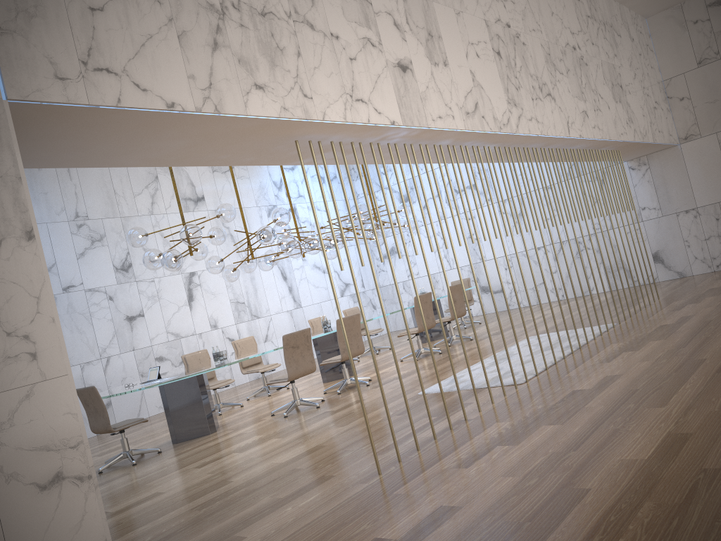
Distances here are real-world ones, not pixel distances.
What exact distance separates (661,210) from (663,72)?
2.61 meters

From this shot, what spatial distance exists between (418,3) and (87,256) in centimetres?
804

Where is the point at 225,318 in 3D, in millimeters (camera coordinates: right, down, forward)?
(-2827, 1011, 13090)

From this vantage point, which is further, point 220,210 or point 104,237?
point 104,237

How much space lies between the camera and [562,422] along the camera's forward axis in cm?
455

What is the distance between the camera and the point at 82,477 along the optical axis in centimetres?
267

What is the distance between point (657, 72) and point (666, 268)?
3.77 m

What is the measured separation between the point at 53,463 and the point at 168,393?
5418mm

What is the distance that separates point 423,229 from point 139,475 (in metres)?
10.7

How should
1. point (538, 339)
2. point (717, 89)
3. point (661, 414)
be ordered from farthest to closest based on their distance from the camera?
point (717, 89), point (538, 339), point (661, 414)

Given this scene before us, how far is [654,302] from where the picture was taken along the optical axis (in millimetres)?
9666

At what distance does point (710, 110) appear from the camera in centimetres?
1148

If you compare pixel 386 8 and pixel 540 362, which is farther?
pixel 540 362

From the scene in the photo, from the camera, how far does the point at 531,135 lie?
6.97m

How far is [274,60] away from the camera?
13.4ft

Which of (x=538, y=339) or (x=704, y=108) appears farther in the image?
(x=704, y=108)

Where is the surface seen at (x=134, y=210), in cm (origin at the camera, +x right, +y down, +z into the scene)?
(-437, -115, 1204)

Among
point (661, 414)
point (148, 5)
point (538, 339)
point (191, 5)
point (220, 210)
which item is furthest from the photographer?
point (220, 210)

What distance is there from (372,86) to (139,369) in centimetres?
844

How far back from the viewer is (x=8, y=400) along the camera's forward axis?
252cm

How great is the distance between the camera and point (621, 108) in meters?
9.56

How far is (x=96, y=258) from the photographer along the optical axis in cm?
1129

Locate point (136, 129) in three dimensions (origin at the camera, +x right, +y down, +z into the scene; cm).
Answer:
(-128, -81, 357)
